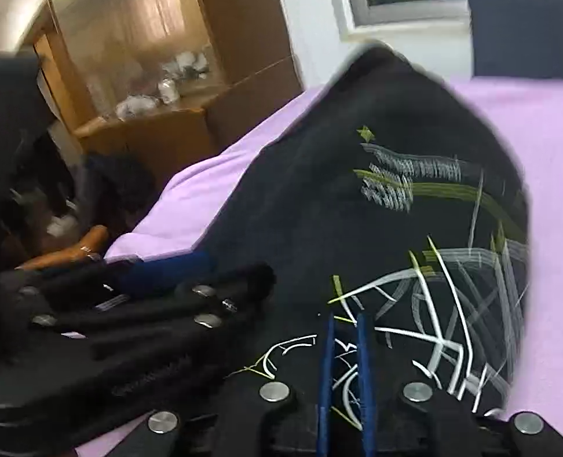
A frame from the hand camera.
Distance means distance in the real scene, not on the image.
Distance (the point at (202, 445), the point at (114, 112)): 182.7 centimeters
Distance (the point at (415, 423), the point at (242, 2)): 129.3 centimeters
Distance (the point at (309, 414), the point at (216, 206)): 30.6 centimeters
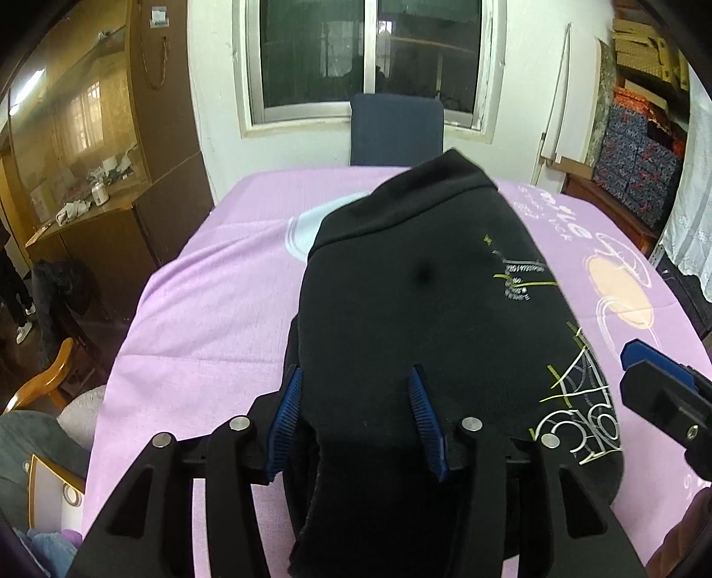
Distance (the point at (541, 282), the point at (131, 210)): 103.9 centimeters
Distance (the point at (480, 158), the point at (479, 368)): 131.3 centimeters
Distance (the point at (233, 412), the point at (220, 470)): 14.5 centimeters
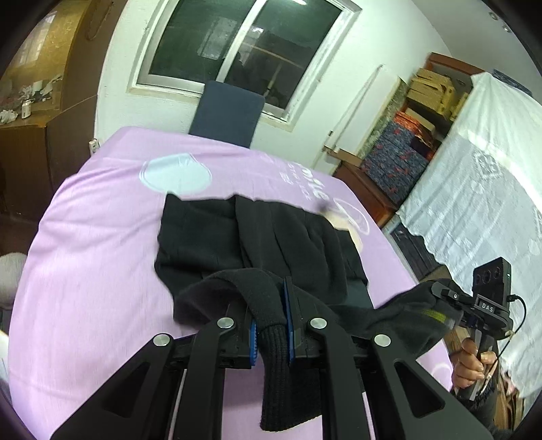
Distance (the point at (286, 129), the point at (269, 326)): 143.7 centimeters
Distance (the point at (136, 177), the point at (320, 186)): 54.9 centimeters
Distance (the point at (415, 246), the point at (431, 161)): 50.0 centimeters
